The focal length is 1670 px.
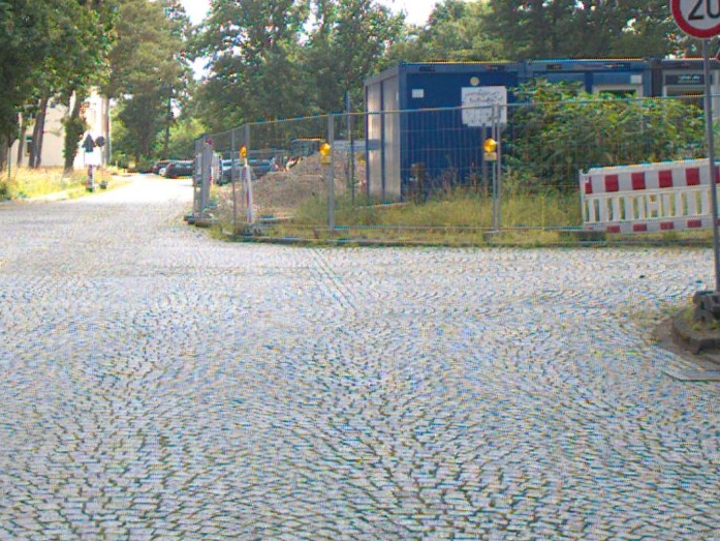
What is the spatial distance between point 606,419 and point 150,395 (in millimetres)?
2807

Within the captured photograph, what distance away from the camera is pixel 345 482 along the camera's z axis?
7959 millimetres

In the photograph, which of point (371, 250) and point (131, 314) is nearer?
point (131, 314)

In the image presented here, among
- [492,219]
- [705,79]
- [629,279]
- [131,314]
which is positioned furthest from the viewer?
[705,79]

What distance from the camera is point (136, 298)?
17.9m

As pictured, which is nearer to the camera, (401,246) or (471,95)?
(401,246)

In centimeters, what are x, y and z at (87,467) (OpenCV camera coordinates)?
(-135, 92, 823)

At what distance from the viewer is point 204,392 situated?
35.4ft

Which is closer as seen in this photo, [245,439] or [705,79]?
[245,439]

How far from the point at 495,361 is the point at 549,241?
1233 centimetres

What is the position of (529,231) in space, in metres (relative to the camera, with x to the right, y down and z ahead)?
(2.74, -0.61, 27.49)

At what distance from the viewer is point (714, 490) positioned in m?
7.92

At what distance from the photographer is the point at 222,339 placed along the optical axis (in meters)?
14.0

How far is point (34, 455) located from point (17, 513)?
147 centimetres

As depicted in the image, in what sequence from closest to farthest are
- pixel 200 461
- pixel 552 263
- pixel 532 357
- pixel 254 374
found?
pixel 200 461 < pixel 254 374 < pixel 532 357 < pixel 552 263

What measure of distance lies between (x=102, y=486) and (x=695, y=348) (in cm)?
762

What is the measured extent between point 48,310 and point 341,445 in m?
7.92

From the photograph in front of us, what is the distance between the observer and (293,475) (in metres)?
8.23

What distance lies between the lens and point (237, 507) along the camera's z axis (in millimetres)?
7278

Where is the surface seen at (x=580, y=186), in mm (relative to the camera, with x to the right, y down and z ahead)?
(3896, -1426, 30164)

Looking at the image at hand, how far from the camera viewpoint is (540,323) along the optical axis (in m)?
15.7

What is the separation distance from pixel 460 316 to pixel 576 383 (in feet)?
14.9

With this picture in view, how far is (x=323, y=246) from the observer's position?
88.1 ft
